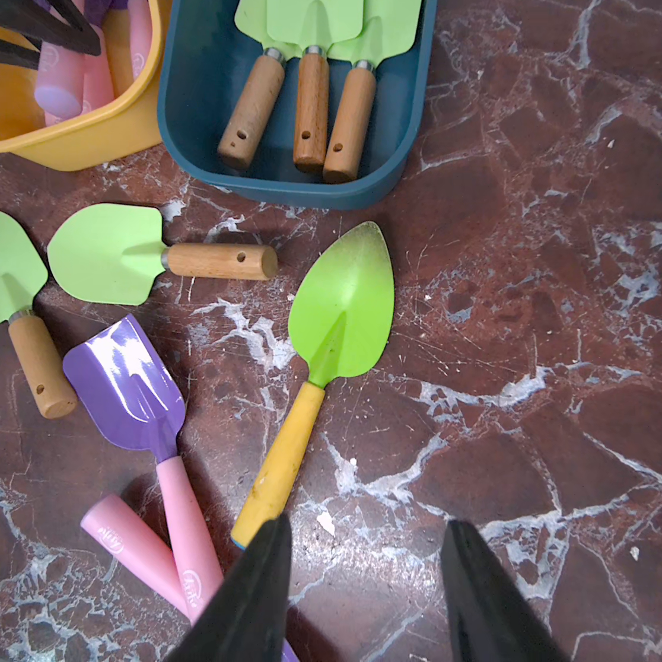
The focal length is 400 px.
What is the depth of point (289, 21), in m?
0.301
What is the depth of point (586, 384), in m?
0.267
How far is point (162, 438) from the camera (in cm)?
29.1
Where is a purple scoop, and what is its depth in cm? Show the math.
Pixel: (122, 381)
Endpoints: (94, 336), (168, 459)
Apparent span = √((168 - 94)² + (459 - 336)²) = 144 px
Actual span ≈ 10.0 cm
Distance from the camera = focal length × actual span / apparent span = 400 × 10.0 / 144 = 27.8 cm
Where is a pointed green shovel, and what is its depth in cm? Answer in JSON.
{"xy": [343, 299], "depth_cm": 28.8}
